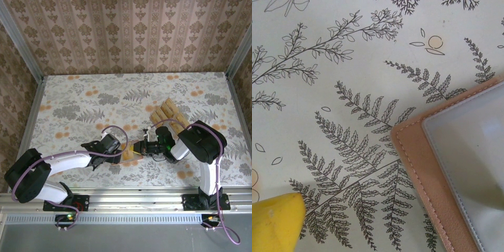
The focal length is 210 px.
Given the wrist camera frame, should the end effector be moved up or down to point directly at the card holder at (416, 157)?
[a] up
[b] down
a
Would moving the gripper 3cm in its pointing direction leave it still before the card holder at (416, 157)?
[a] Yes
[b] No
b
